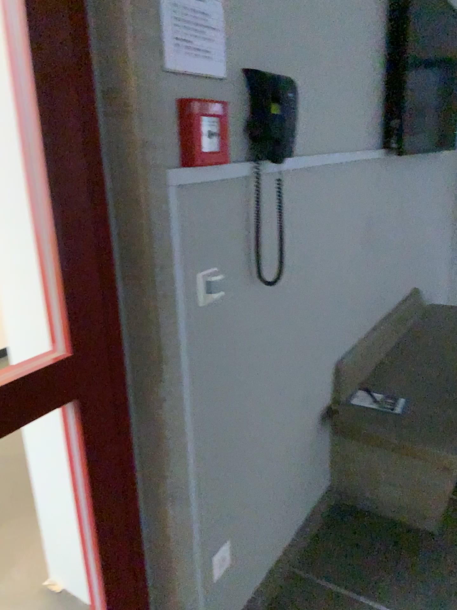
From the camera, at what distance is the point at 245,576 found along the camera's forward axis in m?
1.65

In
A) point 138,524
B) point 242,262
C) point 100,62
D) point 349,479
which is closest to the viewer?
point 100,62

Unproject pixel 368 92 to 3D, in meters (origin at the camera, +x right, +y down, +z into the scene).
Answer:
(0.61, -0.88, 2.18)

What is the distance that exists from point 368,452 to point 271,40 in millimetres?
1534

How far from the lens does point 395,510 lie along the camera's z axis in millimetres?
2010

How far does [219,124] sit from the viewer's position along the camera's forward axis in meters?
1.12

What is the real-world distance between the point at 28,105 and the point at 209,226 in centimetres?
51

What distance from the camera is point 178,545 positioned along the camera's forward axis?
125 centimetres

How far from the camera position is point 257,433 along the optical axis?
63.4 inches

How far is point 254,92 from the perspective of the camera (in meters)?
1.24

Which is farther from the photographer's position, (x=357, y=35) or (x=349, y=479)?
(x=349, y=479)

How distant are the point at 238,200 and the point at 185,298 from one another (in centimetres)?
32

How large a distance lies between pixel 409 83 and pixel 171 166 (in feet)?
10.4

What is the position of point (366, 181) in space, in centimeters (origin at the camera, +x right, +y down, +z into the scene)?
(62, -52, 227)

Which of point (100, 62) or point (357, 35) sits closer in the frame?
point (100, 62)

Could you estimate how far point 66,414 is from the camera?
102 cm

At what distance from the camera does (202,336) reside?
4.12 feet

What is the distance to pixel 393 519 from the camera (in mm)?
2020

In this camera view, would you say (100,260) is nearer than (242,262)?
Yes

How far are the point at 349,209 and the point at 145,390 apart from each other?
1373 mm

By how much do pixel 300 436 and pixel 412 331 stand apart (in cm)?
113

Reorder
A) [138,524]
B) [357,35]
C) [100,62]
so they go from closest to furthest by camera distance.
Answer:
[100,62], [138,524], [357,35]

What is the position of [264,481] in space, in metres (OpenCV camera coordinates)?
(0.12, 0.61, 1.70)
